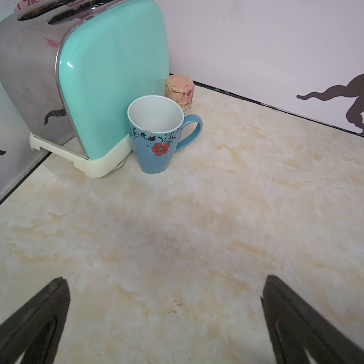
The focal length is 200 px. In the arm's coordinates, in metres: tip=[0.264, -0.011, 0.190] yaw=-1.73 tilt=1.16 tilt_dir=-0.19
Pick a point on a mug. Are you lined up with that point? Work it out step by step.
Mug: at (155, 135)
Going straight down, the gripper lands at: (150, 328)
Offset right in the picture ≈ -0.003 m
Offset up in the picture ≈ 0.191 m
Picture right, in the arm's axes = (cos(yaw), sin(yaw)) = (cos(-1.73), sin(-1.73)) = (-0.159, -0.987)
Picture up, in the arm's axes = (-sin(yaw), cos(yaw)) = (0.987, -0.159)
Move = offset right × picture right + offset up × picture up = -0.003 × (-0.159, -0.987) + 0.191 × (0.987, -0.159) = (0.189, -0.027) m
Target = tip + move = (0.264, -0.011) + (0.189, -0.027) = (0.453, -0.038) m
Distance to move = √(0.189² + (-0.027)²) = 0.191 m
Lined up (within 0.02 m)? 0.191 ≥ 0.02, so no
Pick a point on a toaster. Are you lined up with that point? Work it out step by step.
Toaster: at (89, 78)
Going straight down, the gripper lands at: (150, 328)
Offset right in the picture ≈ -0.088 m
Offset up in the picture ≈ 0.223 m
Picture right, in the arm's axes = (cos(yaw), sin(yaw)) = (cos(-1.73), sin(-1.73)) = (-0.159, -0.987)
Picture up, in the arm's axes = (-sin(yaw), cos(yaw)) = (0.987, -0.159)
Move = offset right × picture right + offset up × picture up = -0.088 × (-0.159, -0.987) + 0.223 × (0.987, -0.159) = (0.234, 0.051) m
Target = tip + move = (0.264, -0.011) + (0.234, 0.051) = (0.498, 0.040) m
Distance to move = √(0.234² + 0.051²) = 0.239 m
Lined up (within 0.02 m)? 0.239 ≥ 0.02, so no
